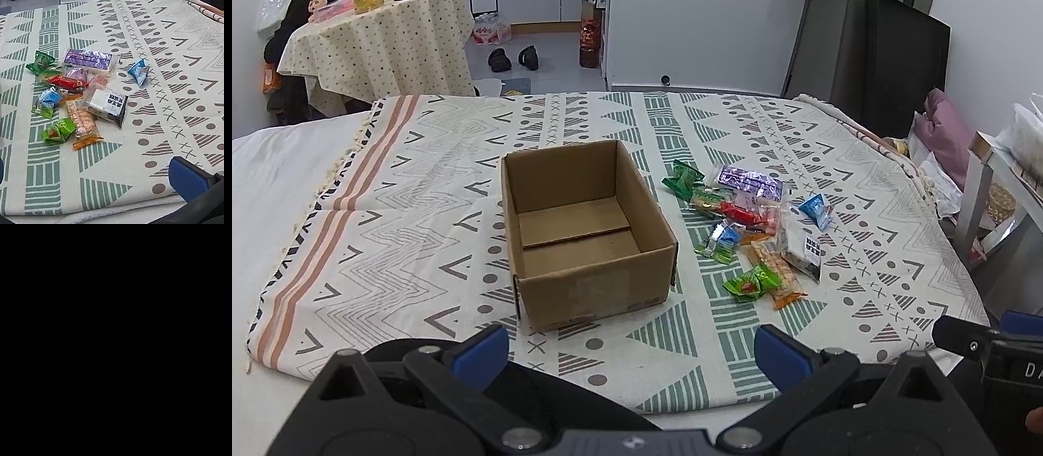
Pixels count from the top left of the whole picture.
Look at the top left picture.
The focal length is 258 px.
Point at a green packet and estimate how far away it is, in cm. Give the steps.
Pixel: (58, 132)
Edge pixels: (43, 142), (73, 123)
Apparent span = √((73 − 43)² + (142 − 123)²) = 36 px
Physical span ≈ 5.8 cm
Distance = focal length × physical span ÷ apparent span = 258 × 5.8 ÷ 36 = 41.6 cm
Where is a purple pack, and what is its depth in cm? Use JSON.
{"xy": [90, 60], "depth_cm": 55.2}
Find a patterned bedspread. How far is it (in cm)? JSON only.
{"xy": [198, 82], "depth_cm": 48.5}
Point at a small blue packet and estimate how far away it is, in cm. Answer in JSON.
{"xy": [138, 71], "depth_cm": 50.7}
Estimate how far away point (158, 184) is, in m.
0.33
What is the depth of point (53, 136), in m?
0.41
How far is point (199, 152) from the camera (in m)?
0.36
